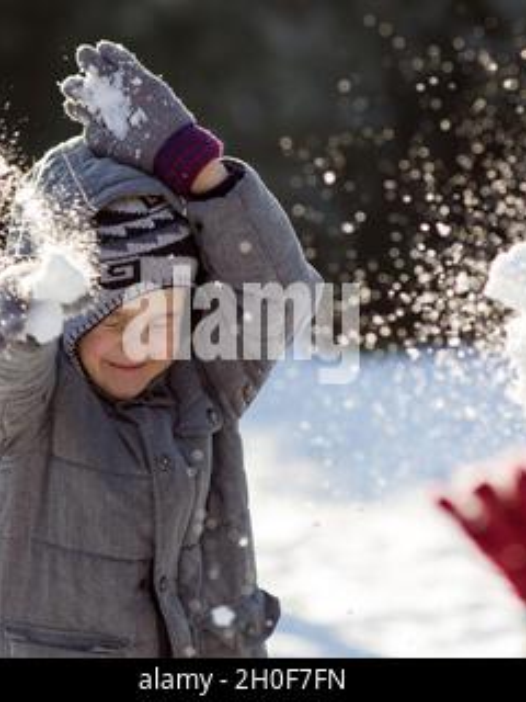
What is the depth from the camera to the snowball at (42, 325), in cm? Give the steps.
Opposite edges: (44, 301), (44, 343)
True size parallel to the image plane ≈ 4.2 cm
Apparent size = 343 - 301 = 42 px
Focal length ≈ 4010 px
Distance from the camera = focal length * true size / apparent size = 4010 * 4.2 / 42 = 401.0 cm
